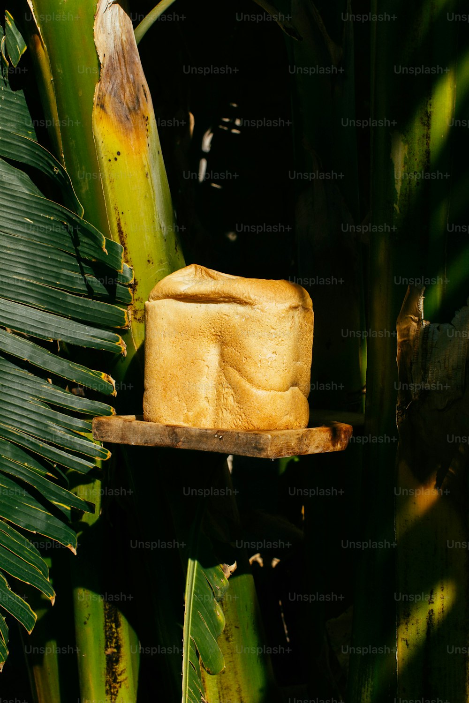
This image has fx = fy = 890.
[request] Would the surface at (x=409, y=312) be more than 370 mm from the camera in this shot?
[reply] yep
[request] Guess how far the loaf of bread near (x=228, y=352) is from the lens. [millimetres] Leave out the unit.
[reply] 799
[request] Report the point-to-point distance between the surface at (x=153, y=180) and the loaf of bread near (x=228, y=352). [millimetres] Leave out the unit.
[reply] 217
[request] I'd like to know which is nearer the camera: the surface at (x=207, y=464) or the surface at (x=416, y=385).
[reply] surface at (x=416, y=385)
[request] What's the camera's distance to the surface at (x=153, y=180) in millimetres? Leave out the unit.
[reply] 902
